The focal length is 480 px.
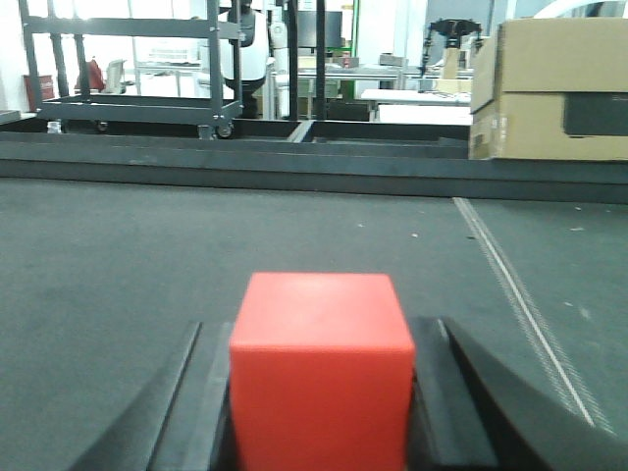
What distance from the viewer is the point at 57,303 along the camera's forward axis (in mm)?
590

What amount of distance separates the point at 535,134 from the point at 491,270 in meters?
0.365

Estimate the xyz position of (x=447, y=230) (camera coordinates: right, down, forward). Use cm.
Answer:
(22.6, 1.8, 81.8)

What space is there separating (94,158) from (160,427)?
3.481ft

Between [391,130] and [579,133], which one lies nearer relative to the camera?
[579,133]

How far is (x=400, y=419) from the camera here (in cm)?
9.5

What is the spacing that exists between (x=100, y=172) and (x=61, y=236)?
30.0cm

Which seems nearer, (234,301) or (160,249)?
(234,301)

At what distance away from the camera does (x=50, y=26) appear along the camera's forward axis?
5.335 ft

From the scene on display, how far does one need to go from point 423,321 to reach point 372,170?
87.8 cm

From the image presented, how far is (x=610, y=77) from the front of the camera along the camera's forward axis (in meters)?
0.868

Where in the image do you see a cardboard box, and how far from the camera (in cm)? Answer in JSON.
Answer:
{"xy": [549, 93], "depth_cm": 89.1}

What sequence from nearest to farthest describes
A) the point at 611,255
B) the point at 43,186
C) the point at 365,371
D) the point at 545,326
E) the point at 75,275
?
the point at 365,371 → the point at 545,326 → the point at 75,275 → the point at 611,255 → the point at 43,186

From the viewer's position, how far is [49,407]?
1.402 feet

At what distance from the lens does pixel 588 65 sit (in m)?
0.869

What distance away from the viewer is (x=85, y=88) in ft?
6.541

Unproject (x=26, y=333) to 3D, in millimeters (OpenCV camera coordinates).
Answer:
(-312, 124, 533)

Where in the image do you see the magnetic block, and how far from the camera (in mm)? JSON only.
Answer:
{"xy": [321, 377], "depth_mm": 85}

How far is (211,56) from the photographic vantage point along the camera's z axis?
1623 millimetres
